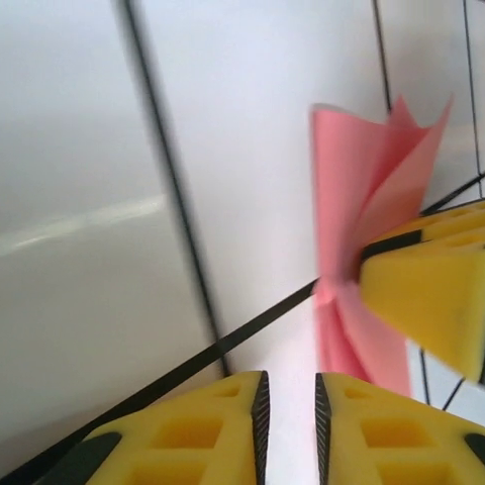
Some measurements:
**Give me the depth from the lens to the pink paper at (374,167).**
0.143 m

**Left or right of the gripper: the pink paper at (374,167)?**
right

